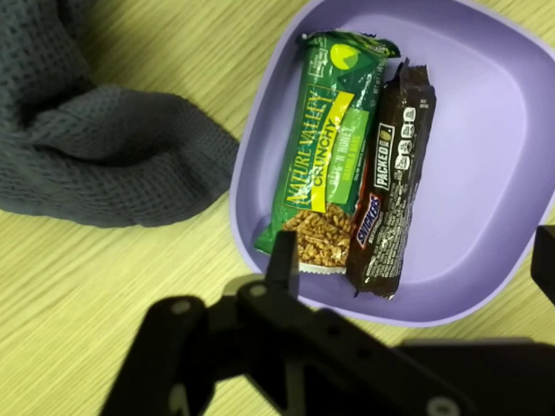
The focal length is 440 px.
Query: If the camera pans left, does the gray cloth at (105, 155) leave the frame later or earlier than whatever is at the centre right now?
A. later
B. earlier
Result: A
Query: Reading the photo as a north-up map, which of the green wrapper or the brown-wrapped bar would you reach first when walking in from its northern edge?
A. the brown-wrapped bar
B. the green wrapper
Result: B
Query: Would pulling the brown-wrapped bar to the left bring it closer to the centre of the photo?
A. no
B. yes
Result: B
Query: If the image centre were the origin and the x-axis pointed left, would the brown-wrapped bar's x value be negative or positive?
A. negative
B. positive
Result: A
